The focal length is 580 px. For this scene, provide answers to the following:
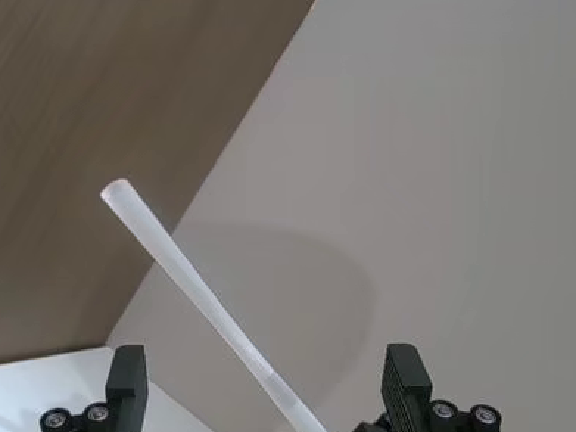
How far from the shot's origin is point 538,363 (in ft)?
1.948

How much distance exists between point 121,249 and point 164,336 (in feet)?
0.456

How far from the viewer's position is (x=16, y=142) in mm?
395

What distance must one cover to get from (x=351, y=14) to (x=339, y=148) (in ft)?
0.498

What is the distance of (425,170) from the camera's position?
0.637 meters

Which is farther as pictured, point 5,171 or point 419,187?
point 419,187

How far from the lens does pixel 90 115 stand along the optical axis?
0.450 meters

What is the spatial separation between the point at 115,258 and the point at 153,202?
0.074m

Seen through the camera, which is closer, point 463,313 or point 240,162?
point 463,313

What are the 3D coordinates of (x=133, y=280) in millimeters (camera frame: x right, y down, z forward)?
(-185, 78, 678)

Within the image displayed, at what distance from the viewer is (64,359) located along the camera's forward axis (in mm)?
595

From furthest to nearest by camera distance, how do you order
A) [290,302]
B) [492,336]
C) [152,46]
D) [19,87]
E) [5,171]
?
[290,302], [492,336], [152,46], [5,171], [19,87]

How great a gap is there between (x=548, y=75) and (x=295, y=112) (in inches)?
10.40

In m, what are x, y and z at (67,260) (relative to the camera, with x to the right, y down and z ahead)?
(-0.209, 0.042, 0.534)

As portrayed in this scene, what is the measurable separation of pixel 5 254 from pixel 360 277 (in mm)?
366

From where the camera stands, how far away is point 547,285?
597 millimetres

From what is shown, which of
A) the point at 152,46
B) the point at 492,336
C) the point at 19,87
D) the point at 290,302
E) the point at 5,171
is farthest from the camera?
the point at 290,302

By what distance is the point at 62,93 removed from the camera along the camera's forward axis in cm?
40.9

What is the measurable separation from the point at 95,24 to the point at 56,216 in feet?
0.553

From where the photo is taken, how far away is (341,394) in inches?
25.20

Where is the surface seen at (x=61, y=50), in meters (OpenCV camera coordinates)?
(-0.153, -0.111, 0.386)

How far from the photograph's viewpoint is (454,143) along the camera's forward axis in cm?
63.0

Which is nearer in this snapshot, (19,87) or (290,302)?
(19,87)
